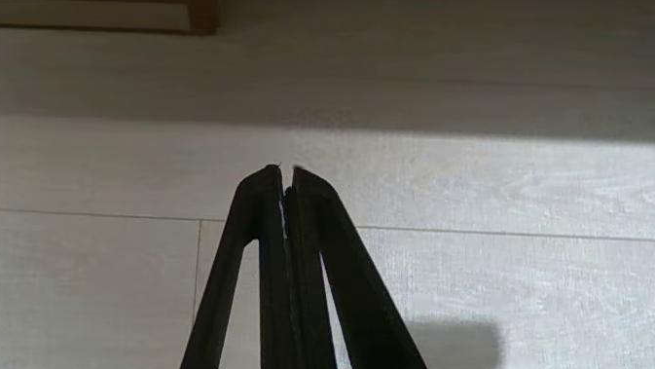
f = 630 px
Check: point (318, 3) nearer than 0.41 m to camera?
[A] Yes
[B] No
[B] No

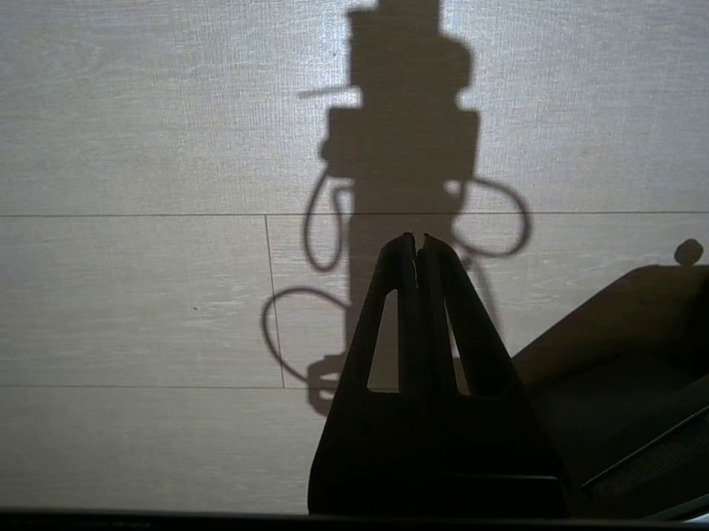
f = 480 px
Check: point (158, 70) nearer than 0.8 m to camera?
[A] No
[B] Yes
[B] Yes

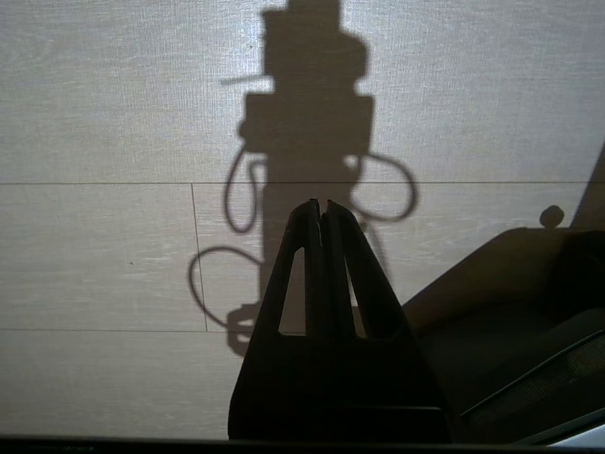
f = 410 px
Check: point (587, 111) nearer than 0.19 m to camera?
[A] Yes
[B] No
[B] No

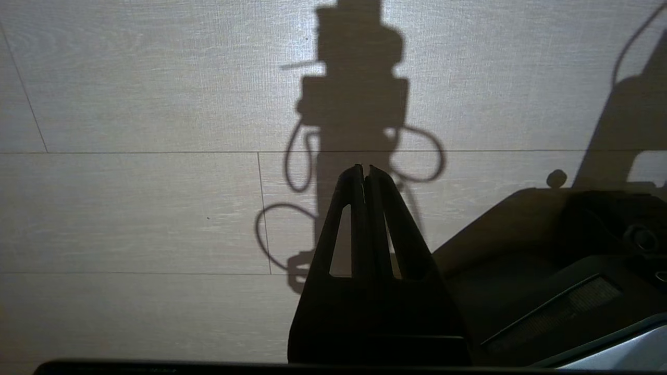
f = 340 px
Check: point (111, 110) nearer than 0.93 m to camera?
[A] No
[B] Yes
[B] Yes

